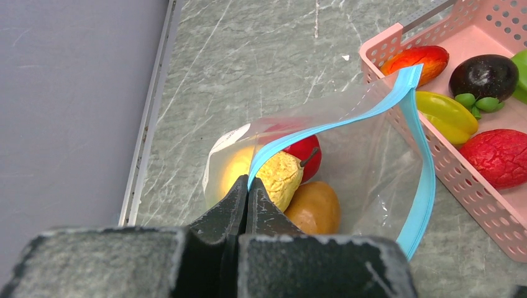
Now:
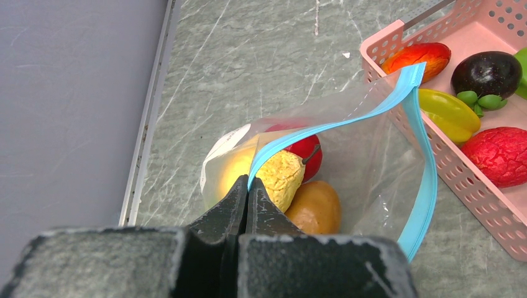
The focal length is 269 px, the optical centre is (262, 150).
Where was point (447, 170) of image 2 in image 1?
[445, 171]
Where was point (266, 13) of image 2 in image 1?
[266, 15]
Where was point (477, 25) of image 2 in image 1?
[475, 29]
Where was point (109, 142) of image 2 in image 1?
[109, 143]
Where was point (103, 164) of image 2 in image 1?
[103, 165]
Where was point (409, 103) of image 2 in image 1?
[406, 105]
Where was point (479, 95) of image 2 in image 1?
[477, 98]
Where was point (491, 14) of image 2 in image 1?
[489, 18]
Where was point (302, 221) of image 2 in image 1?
[300, 222]
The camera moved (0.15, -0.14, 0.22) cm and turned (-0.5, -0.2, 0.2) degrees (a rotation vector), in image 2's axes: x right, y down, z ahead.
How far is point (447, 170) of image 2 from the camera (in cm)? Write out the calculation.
Match in image 1: (445, 171)
Lens distortion: small
With the camera's turn undone = (445, 171) rotated by (0.5, 0.2, -0.2) degrees = (446, 168)
Parallax in y = 168 - 170 = -2 px, too small to triangulate
Estimated depth ≈ 29.3 cm
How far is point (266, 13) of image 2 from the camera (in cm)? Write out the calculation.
Match in image 1: (266, 15)
Lens distortion: small
With the camera's turn undone = (266, 15) rotated by (0.5, 0.2, -0.2) degrees = (266, 12)
Parallax in y = 12 - 13 = -1 px, too small to triangulate
Estimated depth ≈ 49.3 cm
